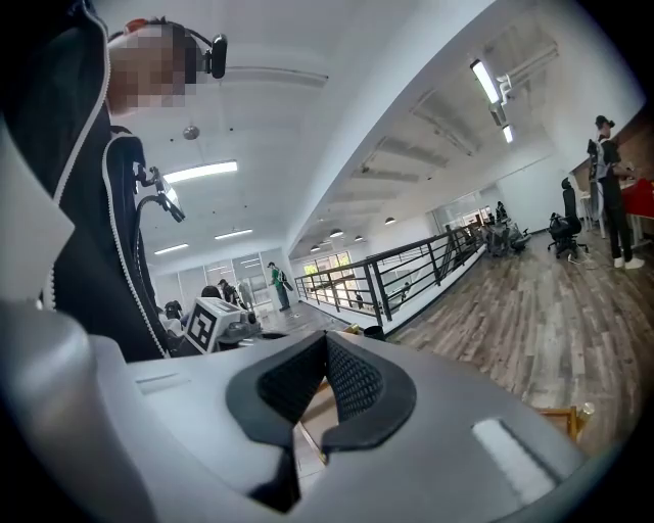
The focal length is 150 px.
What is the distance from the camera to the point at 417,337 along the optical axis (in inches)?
57.57

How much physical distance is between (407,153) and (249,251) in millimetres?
6073

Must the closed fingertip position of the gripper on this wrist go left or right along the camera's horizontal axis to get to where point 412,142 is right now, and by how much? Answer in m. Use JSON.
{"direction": "right", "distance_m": 2.229}

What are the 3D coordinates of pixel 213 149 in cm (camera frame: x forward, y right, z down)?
(212.0, -210.5, -194.3)

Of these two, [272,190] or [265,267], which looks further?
[265,267]

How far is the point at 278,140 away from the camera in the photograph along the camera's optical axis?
2495mm

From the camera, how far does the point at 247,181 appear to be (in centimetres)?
339.6

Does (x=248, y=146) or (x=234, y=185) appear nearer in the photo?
(x=248, y=146)

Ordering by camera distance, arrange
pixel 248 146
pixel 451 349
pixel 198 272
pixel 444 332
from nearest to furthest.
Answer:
1. pixel 451 349
2. pixel 444 332
3. pixel 248 146
4. pixel 198 272

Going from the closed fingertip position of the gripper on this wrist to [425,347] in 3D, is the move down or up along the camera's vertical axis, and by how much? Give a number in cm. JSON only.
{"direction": "down", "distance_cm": 86.6}

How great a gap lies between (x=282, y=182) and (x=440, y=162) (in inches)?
213.00

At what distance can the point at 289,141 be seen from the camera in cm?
259.7

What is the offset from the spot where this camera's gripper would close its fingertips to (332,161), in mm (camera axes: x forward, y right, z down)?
(1824, 77, -1332)

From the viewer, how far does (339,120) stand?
5.127ft

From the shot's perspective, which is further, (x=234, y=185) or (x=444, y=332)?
(x=234, y=185)

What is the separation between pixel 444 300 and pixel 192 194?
5754 mm

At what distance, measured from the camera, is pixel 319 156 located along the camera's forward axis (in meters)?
2.254

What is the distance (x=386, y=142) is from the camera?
3.156 meters

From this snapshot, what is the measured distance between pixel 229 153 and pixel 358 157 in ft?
8.320

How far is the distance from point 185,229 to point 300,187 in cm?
461.0

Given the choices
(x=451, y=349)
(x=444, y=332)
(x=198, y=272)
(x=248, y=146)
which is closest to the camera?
(x=451, y=349)

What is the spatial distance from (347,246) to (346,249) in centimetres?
14.0

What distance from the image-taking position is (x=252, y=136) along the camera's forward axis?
220.7 cm

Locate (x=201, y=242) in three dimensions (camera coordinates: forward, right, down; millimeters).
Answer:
(4825, -4687, -465)

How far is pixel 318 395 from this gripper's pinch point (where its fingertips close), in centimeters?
47.5

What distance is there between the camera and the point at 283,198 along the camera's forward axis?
15.434ft

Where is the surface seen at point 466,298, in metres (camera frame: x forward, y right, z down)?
(1.763, 2.031, 0.640)
